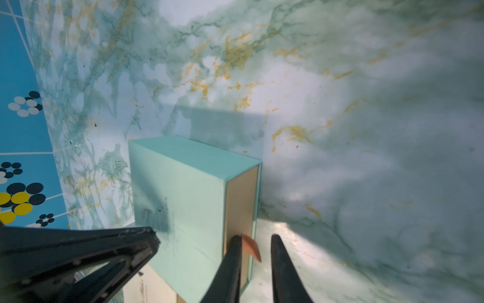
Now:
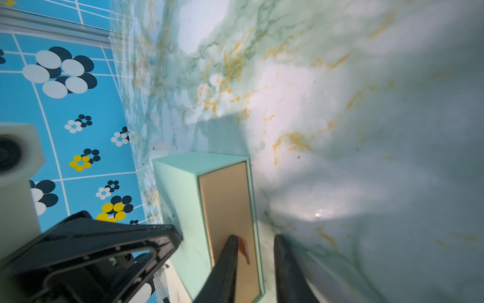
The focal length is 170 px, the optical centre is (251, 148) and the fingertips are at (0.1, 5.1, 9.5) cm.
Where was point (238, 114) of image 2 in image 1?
[236, 101]
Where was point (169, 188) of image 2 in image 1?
[157, 181]
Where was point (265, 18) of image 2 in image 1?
[280, 19]
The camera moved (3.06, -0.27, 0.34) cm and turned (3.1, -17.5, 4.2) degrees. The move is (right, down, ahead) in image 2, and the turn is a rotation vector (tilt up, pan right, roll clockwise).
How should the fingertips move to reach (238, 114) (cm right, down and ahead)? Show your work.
Same point in image 1: (236, 101)
Lens distortion: small
With the camera's turn undone = (236, 101) rotated by (-3.1, 17.5, -4.2) degrees = (285, 109)
Shift in x = 285 − 238 = 47 px
Pixels from centre = 285 − 251 = 34 px
Depth = (focal length × move right − pixels from centre × move ahead) ÷ shift = (170 × 3.06 − 34 × 0.34) ÷ 47 = (520.2 − 11.56) ÷ 47 = 508.64 ÷ 47 = 10.8 cm
Right of the camera = (x − centre x) × depth ÷ focal length = (238 − 251) × 10.8 ÷ 170 = -0.8 cm
Down from the camera = (y − centre y) × depth ÷ focal length = (114 − 148) × 10.8 ÷ 170 = -2.2 cm
Offset = (right, down, depth) − fingertips = (-0.8, -2.2, 10.8) − (0.1, 5.1, 9.5) = (-0.9, -7.3, 1.3) cm
Between the fingers? no
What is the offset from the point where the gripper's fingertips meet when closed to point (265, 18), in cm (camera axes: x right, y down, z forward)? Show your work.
Same point in image 1: (280, 19)
Lens distortion: small
With the camera's turn undone = (280, 19) rotated by (-3.1, 17.5, -4.2) degrees = (325, 18)
Shift in x = 325 − 265 = 60 px
Pixels from centre = 325 − 251 = 74 px
Depth = (focal length × move right − pixels from centre × move ahead) ÷ shift = (170 × 3.06 − 74 × 0.34) ÷ 60 = (520.2 − 25.16) ÷ 60 = 495.04 ÷ 60 = 8.3 cm
Right of the camera ≈ 0.7 cm
Down from the camera ≈ -5.9 cm
Offset = (right, down, depth) − fingertips = (0.7, -5.9, 8.3) − (0.1, 5.1, 9.5) = (0.6, -11.0, -1.2) cm
Between the fingers? no
